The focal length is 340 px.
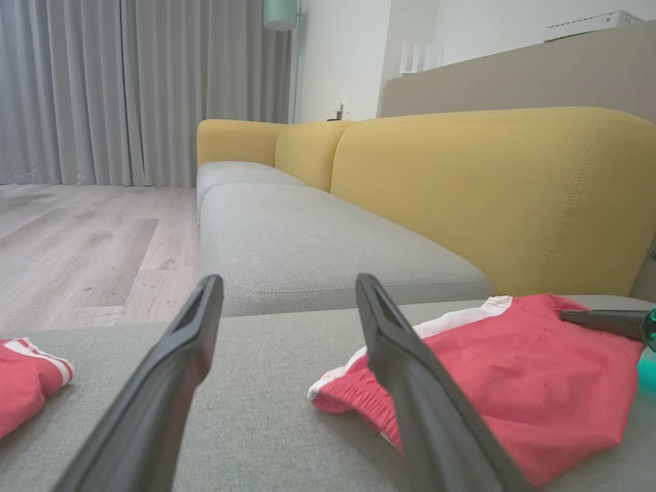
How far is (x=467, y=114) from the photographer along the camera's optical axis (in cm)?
95.3

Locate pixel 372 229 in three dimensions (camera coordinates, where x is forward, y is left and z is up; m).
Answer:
(0.855, -0.109, 0.039)

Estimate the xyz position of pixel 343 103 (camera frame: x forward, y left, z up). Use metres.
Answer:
(2.268, -0.095, 0.941)

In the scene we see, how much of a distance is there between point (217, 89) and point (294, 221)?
9.697 ft

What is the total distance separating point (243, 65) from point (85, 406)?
3625 millimetres

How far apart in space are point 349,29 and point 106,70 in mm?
2210

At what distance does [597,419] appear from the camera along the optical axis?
0.767 ft

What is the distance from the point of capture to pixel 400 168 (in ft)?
3.673

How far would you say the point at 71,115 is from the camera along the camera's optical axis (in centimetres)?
278.4

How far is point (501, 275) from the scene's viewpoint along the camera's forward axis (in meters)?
0.758

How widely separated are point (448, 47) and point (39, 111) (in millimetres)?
3286

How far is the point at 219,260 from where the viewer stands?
0.658 m

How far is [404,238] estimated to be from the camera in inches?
33.05

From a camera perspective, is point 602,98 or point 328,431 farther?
point 602,98

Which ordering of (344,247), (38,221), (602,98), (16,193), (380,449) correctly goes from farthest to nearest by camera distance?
(16,193) > (38,221) > (602,98) > (344,247) > (380,449)

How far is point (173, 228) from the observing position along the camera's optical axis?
1908mm

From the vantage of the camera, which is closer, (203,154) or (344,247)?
(344,247)

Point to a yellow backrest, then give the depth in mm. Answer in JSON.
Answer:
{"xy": [501, 191], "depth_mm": 771}
